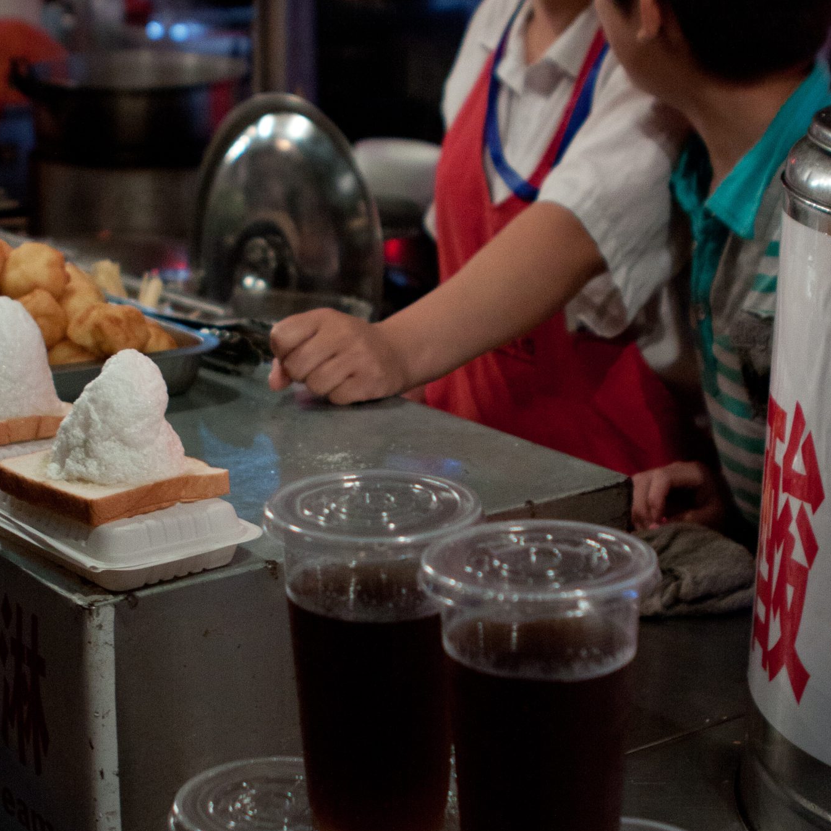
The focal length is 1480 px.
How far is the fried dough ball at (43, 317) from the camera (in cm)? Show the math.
Edges: (31, 290), (61, 340)
Real span ≈ 6.5 cm
Span in pixels = √((61 − 31)² + (340 − 290)²) = 58 px
Depth = focal length × real span / span in pixels = 1480 × 6.5 / 58 = 165.9 cm
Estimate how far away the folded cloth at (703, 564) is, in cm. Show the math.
Edges: (642, 600), (752, 600)
Real span ≈ 12.0 cm
Span in pixels = 752 − 642 = 110 px
Depth = focal length × real span / span in pixels = 1480 × 12.0 / 110 = 161.5 cm
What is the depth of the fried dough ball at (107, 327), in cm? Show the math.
Edges: (66, 331), (149, 331)
Real span ≈ 9.1 cm
Span in pixels = 149 − 66 = 83 px
Depth = focal length × real span / span in pixels = 1480 × 9.1 / 83 = 162.3 cm
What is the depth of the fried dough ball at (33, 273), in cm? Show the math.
Edges: (0, 276), (68, 275)
Real span ≈ 7.8 cm
Span in pixels = √((68 − 0)² + (276 − 275)²) = 68 px
Depth = focal length × real span / span in pixels = 1480 × 7.8 / 68 = 169.8 cm
